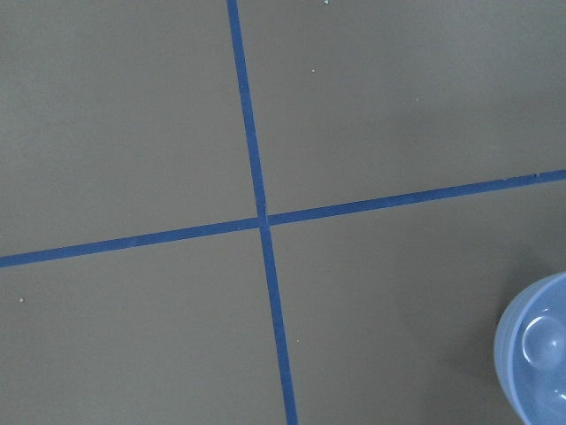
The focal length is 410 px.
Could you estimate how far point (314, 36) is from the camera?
0.40 metres

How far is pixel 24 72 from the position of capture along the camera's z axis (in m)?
0.40

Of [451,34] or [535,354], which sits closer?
[535,354]

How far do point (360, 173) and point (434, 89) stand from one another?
110 mm

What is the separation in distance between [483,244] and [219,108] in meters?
0.28

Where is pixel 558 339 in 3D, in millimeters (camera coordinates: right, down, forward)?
(248, 113, 367)

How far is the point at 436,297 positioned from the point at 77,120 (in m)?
0.38

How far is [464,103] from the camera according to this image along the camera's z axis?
39.8cm

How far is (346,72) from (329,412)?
322mm

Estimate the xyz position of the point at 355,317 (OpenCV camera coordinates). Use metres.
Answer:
(0.067, 0.097, 0.385)

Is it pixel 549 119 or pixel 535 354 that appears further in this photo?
pixel 549 119

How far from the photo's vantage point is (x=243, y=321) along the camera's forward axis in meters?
0.38

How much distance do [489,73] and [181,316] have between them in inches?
14.84

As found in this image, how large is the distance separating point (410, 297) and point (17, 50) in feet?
1.47

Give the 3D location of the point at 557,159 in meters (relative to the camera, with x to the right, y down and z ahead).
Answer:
(0.265, -0.053, 0.395)

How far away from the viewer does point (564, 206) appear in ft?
1.29

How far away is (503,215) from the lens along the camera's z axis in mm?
391

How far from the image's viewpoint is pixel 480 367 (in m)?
0.38

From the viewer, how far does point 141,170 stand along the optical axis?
0.39m

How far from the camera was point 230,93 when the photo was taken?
0.40m
